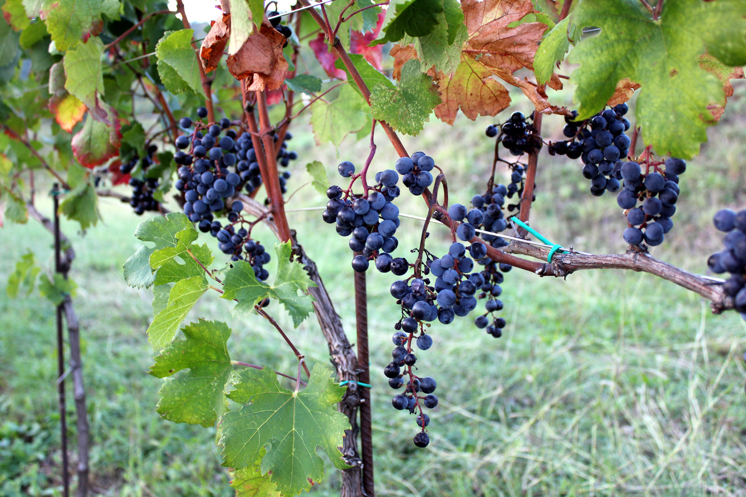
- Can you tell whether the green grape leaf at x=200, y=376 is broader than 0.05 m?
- Yes
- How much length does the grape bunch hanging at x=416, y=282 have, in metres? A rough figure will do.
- 0.20 m
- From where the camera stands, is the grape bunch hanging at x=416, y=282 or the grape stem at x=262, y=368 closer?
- The grape bunch hanging
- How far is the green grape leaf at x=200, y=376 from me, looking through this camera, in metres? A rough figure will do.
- 0.47 m
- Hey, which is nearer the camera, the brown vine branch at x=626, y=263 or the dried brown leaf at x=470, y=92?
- The brown vine branch
